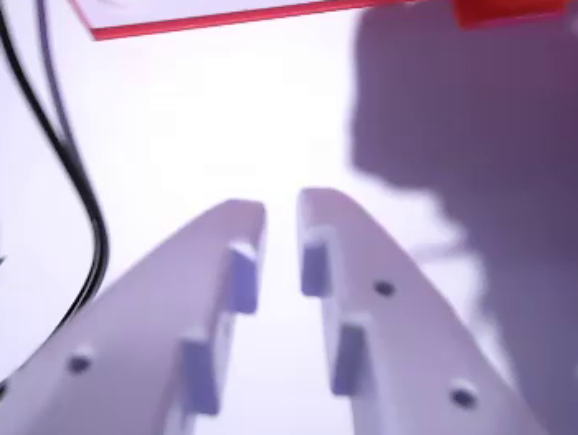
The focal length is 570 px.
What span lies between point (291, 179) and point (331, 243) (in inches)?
4.00

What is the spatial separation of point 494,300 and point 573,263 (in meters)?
0.026

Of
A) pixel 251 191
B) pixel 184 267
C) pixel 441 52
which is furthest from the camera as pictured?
pixel 251 191

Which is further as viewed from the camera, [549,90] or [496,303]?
[496,303]

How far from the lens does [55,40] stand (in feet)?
0.589

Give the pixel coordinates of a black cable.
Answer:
(94, 219)

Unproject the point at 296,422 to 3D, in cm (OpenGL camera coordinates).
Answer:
(0.2, -7.3, -22.0)

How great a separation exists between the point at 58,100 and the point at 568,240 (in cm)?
17.0

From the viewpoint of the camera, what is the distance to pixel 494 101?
0.175m

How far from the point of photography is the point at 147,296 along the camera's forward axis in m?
0.074

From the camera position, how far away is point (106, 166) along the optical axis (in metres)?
0.194

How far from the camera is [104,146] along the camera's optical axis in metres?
0.192

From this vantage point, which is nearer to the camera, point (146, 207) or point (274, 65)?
point (274, 65)

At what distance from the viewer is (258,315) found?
20.8 centimetres

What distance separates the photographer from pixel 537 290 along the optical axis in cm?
19.4

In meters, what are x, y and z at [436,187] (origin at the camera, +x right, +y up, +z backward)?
(0.046, 0.010, -0.186)

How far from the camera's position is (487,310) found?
0.650 feet

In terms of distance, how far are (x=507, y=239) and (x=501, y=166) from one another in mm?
24
